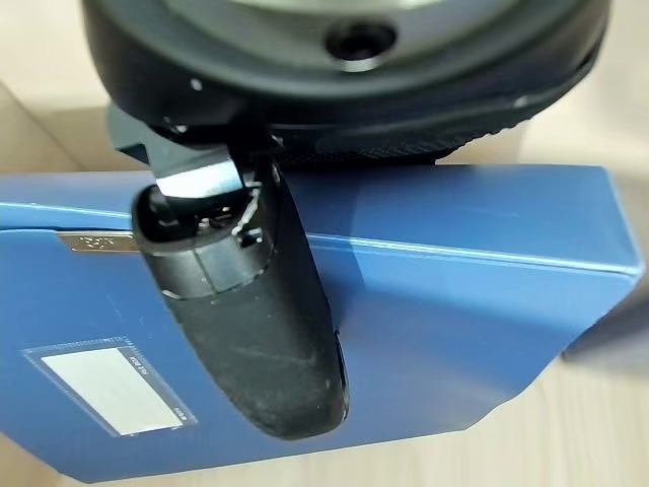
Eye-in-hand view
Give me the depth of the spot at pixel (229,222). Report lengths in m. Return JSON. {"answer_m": 0.053}
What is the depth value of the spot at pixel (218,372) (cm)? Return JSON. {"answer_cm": 7.0}
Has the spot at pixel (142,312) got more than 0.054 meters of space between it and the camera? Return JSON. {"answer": true}
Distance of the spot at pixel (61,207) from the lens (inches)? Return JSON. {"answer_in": 3.3}
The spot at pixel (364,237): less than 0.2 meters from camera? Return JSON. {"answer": true}
